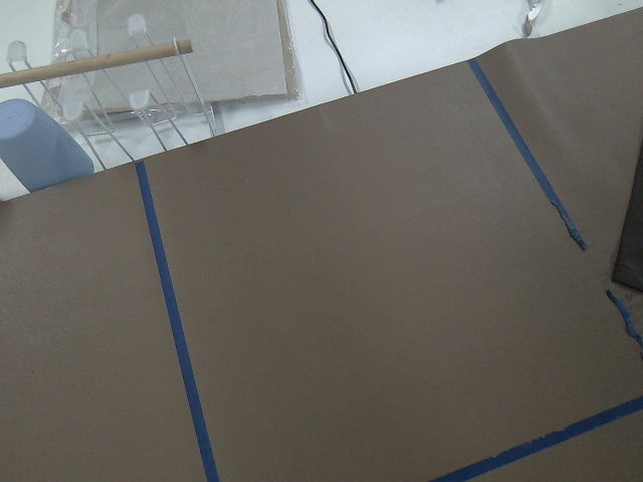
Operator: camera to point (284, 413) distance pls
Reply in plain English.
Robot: Looks like 0.420 m.
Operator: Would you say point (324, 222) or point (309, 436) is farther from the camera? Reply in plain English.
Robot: Point (324, 222) is further away.
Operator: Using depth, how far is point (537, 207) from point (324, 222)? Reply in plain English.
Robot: Somewhere around 0.222 m.
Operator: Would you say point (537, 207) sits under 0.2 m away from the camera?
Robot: no
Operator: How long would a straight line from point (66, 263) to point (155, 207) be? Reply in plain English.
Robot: That's roughly 0.104 m.
